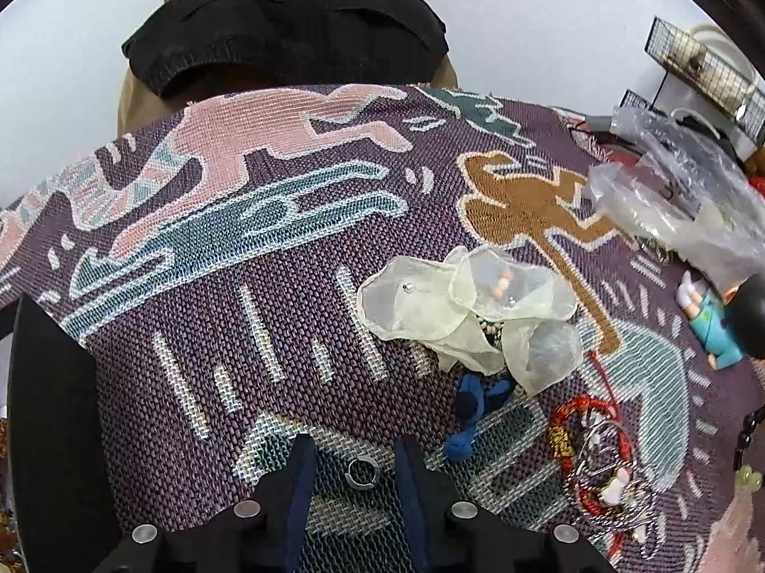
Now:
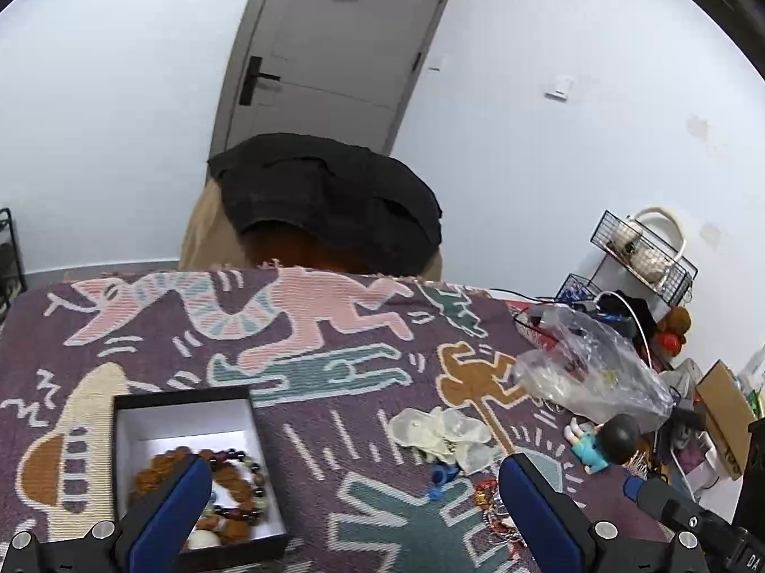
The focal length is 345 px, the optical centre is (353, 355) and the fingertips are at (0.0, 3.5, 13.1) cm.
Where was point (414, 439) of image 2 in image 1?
[409, 322]
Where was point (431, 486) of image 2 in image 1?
[451, 426]
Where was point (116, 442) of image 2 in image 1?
out of view
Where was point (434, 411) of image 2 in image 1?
[454, 256]
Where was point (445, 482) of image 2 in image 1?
[482, 416]
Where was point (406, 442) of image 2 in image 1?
[392, 329]
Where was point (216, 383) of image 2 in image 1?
[77, 292]
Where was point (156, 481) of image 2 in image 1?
out of view
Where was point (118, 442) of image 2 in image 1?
out of view
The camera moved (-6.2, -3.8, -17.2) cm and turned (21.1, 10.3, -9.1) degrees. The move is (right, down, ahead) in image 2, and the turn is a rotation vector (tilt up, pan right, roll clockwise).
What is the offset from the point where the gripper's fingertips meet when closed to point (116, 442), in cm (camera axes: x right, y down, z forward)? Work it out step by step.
In image 1: out of view, so can't triangulate
Estimated depth ~ 18.4 cm
Right of the camera ~ -15.7 cm
Down from the camera ~ 5.8 cm
From the fingertips = (right, down, depth) - fingertips = (-15.7, 5.8, 18.4) - (0.0, 3.5, 13.1) = (-15.7, 2.3, 5.3) cm
Would the fingertips close on that exact spot? no
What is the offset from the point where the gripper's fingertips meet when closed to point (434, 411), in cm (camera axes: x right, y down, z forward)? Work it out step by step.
In image 1: (454, 256)
Lens distortion: small
With the camera's turn undone = (454, 256) rotated by (-21.1, -10.3, 9.1) degrees = (391, 398)
Shift in x = 391 - 434 = -43 px
Pixels from centre = 391 - 353 = 38 px
Depth = (focal length * move right - pixels from centre * move ahead) / shift = (345 * (-6.2) - 38 * (-17.2)) / (-43) = (-2139 - (-653.6)) / (-43) = -1485.4 / (-43) = 34.5 cm
Right of the camera ~ 8.5 cm
Down from the camera ~ 5.8 cm
From the fingertips = (right, down, depth) - fingertips = (8.5, 5.8, 34.5) - (0.0, 3.5, 13.1) = (8.5, 2.3, 21.4) cm
Would the fingertips close on that exact spot? no
